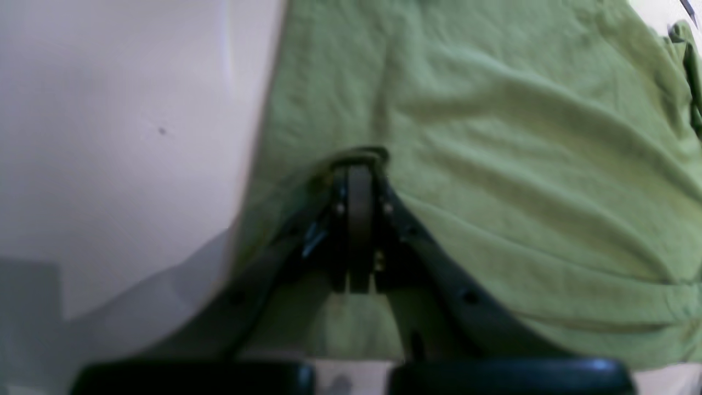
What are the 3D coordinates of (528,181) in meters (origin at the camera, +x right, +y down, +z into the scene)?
(0.109, -0.012, 0.188)

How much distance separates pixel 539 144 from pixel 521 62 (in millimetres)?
56

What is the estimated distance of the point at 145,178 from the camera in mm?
107

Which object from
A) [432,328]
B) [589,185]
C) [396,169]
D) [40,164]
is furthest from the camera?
[589,185]

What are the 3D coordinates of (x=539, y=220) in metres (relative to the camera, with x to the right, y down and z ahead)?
(0.117, 0.013, 0.190)

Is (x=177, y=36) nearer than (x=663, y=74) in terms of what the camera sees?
Yes

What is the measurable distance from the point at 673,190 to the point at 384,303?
1.053ft

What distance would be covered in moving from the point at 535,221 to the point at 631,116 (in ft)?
0.544

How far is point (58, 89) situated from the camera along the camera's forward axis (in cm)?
9.9

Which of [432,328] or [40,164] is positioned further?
[40,164]

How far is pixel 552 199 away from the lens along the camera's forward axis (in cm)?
19.6

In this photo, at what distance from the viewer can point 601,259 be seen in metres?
0.213

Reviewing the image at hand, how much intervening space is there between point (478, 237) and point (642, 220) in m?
0.196

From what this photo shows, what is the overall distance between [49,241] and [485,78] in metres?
0.218

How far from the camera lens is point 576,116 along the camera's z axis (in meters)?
0.218

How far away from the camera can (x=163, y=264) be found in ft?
0.351

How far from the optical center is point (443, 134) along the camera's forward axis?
0.165 m

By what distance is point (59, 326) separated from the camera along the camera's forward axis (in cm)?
9.4

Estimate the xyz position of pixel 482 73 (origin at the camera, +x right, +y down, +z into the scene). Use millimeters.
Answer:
(77, -78, 182)

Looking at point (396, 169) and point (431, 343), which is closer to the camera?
point (431, 343)

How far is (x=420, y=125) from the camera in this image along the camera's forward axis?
0.521 ft

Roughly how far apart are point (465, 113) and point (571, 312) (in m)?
0.140

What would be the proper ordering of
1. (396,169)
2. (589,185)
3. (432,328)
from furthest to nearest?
(589,185), (396,169), (432,328)
